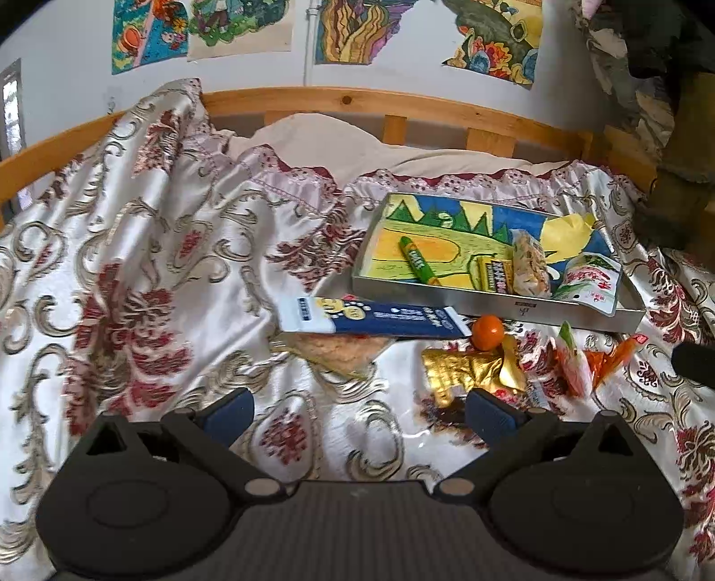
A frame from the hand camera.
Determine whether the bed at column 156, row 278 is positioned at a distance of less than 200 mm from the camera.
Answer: Nope
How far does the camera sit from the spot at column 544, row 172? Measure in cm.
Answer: Measured from the camera, the spot at column 544, row 172 is 61.1 cm away.
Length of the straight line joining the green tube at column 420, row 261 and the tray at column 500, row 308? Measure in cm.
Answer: The 3D distance between the green tube at column 420, row 261 and the tray at column 500, row 308 comes to 11.5 cm.
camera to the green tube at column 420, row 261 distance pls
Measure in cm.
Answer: The range from the camera to the green tube at column 420, row 261 is 39.2 cm.
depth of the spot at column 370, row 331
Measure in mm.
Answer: The spot at column 370, row 331 lies at roughly 268 mm from the camera.
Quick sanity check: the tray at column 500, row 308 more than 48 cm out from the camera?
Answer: Nope
